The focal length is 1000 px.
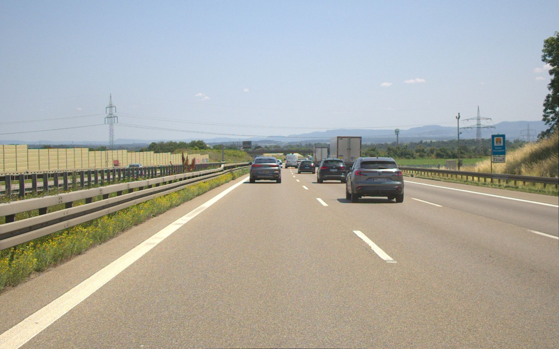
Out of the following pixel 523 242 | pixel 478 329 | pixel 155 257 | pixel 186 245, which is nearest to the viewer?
pixel 478 329

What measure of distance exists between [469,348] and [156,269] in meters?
6.26

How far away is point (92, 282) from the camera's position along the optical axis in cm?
1196

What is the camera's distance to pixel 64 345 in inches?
313

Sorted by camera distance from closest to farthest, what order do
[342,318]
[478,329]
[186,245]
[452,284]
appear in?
1. [478,329]
2. [342,318]
3. [452,284]
4. [186,245]

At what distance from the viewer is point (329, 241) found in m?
18.0

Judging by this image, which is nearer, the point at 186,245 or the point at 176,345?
the point at 176,345

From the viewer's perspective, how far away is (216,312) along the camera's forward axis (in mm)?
9803

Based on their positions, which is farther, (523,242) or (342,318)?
(523,242)

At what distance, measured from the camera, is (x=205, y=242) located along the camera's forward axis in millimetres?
17649

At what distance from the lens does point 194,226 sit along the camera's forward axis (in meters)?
21.2

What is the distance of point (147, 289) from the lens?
11.5m

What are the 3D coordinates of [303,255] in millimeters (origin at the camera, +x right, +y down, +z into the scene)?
(402, 1294, 15337)

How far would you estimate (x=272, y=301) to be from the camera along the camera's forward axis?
1047 centimetres

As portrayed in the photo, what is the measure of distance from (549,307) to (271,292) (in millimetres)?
3006

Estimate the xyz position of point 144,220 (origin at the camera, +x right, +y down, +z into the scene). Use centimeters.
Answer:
(-297, 110, 2222)

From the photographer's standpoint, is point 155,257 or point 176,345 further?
point 155,257

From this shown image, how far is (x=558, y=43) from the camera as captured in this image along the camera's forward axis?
6672 cm

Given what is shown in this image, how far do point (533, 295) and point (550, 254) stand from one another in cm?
492

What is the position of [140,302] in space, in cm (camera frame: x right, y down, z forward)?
(-144, 137, 1044)

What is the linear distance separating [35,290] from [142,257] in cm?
378

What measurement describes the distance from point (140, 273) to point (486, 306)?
4.72m

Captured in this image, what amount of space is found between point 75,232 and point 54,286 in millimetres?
4209
